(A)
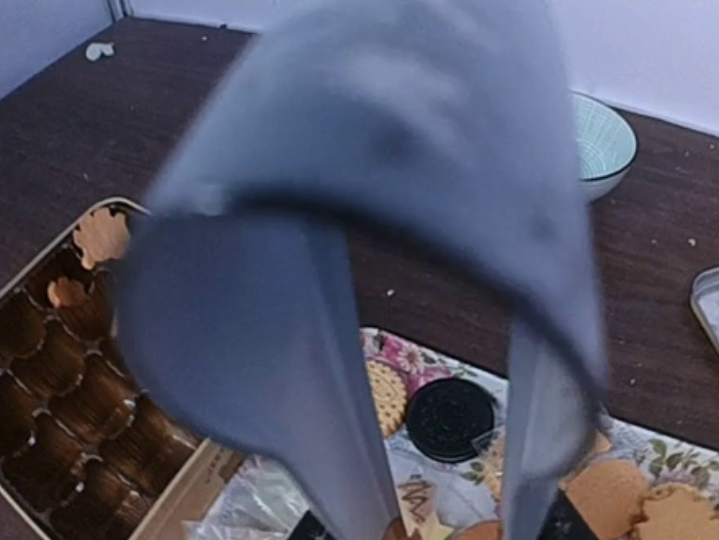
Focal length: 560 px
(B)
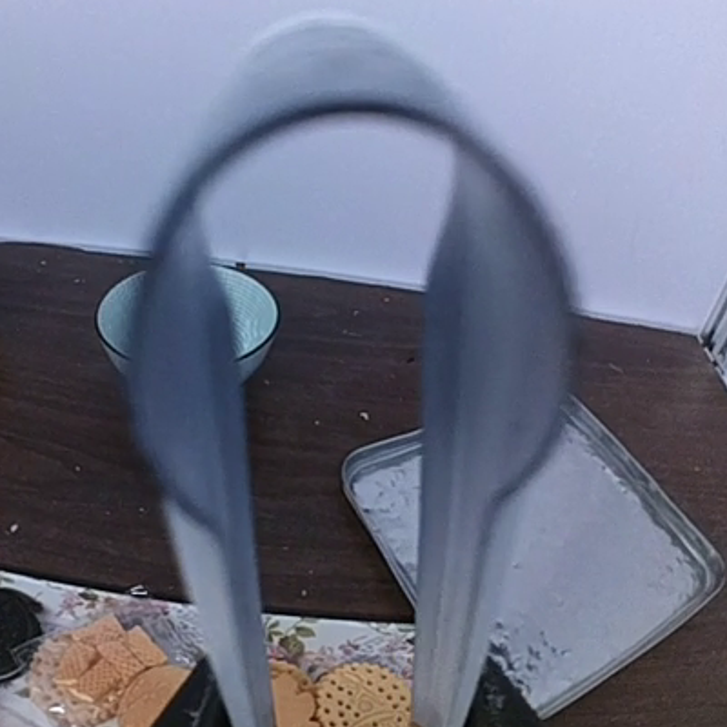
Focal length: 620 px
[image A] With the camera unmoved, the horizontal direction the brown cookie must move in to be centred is left.
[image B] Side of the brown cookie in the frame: left.
